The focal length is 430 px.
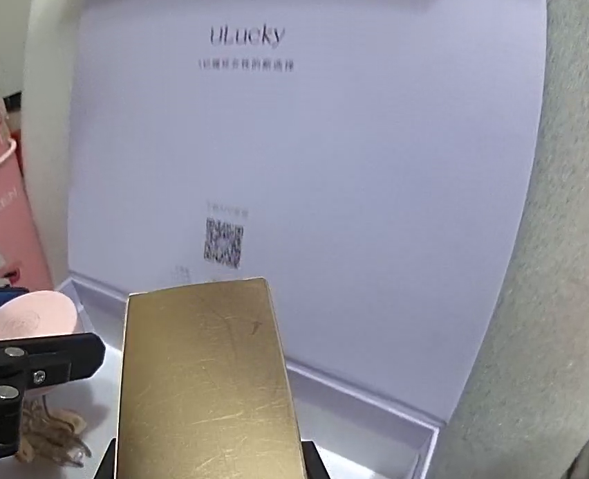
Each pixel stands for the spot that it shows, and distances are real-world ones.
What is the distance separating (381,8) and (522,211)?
0.278ft

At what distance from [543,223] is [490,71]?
0.174 ft

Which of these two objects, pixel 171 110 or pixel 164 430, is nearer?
pixel 164 430

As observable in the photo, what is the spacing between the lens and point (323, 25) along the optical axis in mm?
149

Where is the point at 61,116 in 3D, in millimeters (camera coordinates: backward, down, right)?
(-223, -81, -134)

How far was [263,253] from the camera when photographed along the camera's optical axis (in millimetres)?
176

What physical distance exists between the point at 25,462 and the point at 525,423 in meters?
0.255

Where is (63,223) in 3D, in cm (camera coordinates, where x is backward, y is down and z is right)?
(-24.8, -1.6, -14.7)

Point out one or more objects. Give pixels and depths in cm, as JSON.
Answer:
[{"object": "flat gold box", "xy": [214, 461], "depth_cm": 8.3}, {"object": "open lilac gift box", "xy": [422, 441], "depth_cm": 15.9}]

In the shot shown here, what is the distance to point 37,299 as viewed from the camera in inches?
6.28

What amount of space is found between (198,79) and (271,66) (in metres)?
0.035

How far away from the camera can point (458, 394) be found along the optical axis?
0.487 ft

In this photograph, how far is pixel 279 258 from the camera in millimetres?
173

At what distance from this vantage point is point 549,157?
0.125 m

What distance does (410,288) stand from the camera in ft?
0.498

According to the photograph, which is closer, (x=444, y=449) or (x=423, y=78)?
(x=423, y=78)

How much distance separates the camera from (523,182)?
0.423 ft

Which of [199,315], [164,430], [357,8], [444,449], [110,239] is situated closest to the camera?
[164,430]
